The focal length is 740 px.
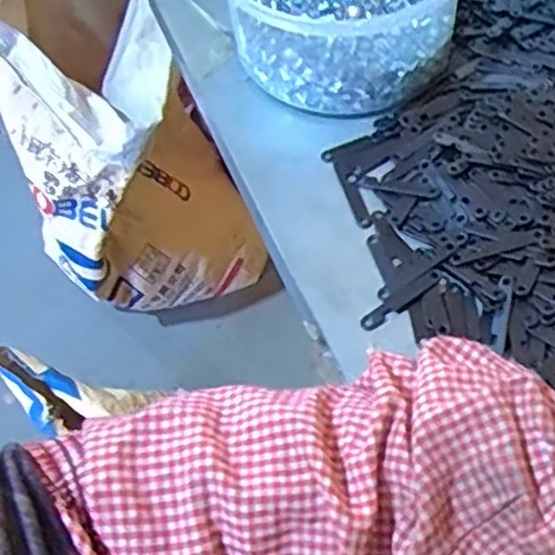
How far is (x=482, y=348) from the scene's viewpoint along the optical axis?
324 millimetres

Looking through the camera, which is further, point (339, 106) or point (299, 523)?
point (339, 106)

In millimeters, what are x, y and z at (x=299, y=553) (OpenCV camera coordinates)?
(8, 109, 283)

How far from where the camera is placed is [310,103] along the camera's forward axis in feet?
1.606

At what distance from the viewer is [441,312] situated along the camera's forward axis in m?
0.395

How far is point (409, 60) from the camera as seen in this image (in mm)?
472

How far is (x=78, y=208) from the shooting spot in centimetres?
112.1

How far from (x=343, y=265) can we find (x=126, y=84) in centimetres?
73.3

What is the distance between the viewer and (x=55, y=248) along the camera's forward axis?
4.762ft

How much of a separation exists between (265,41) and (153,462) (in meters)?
0.300

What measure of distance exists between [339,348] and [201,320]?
1.128 m

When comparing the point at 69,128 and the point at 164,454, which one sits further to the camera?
the point at 69,128

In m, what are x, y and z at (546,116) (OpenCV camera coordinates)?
(0.161, -0.095, 0.448)

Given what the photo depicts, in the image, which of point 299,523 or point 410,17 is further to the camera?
point 410,17

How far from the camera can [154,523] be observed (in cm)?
28.2

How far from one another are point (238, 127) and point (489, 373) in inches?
10.39

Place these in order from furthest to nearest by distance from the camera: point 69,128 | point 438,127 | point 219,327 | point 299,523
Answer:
point 219,327, point 69,128, point 438,127, point 299,523

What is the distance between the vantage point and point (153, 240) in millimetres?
1400

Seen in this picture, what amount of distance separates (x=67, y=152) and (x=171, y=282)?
0.377m

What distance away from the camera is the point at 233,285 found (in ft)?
4.789

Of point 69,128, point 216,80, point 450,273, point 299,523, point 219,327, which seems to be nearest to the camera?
point 299,523

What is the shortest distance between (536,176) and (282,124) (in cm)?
16.5

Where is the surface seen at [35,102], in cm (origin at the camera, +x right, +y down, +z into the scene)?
(-30.6, -21.9, 106.0)
